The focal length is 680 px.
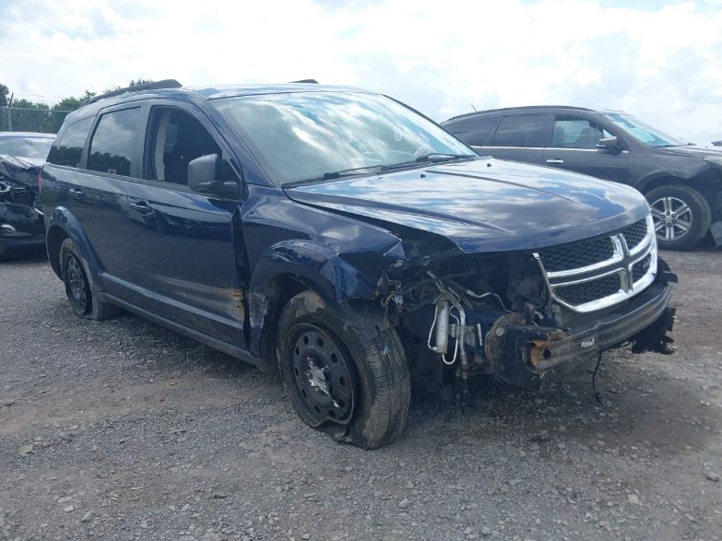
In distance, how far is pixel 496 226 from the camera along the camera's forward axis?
3.12 metres

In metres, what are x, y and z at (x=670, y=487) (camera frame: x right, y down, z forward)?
(1.41, 0.98, 3.08)

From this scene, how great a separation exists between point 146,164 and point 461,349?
2.79 m

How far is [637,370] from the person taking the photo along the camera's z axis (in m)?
4.38

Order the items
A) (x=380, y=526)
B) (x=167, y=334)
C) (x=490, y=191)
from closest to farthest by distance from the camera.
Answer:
(x=380, y=526) < (x=490, y=191) < (x=167, y=334)

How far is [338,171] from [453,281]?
112 cm

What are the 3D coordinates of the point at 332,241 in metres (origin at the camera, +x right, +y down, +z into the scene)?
(-0.14, -0.14, 3.32)

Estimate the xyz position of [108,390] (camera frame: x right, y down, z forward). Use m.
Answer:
(-1.71, 0.81, 4.62)

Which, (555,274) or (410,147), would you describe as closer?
(555,274)

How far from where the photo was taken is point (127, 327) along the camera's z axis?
596 centimetres

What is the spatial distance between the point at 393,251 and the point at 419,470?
1.12 m

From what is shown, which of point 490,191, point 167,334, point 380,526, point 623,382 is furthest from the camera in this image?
point 167,334

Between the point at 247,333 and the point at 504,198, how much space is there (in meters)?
1.68

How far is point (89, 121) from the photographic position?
230 inches

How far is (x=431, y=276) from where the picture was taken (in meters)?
3.23

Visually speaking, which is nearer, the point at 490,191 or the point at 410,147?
the point at 490,191

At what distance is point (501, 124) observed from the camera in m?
9.58

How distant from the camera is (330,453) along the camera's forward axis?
3571 millimetres

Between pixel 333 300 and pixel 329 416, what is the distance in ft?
2.45

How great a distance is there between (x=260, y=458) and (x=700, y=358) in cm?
299

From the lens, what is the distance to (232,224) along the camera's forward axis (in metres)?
3.92

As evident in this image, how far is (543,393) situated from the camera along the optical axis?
411 cm
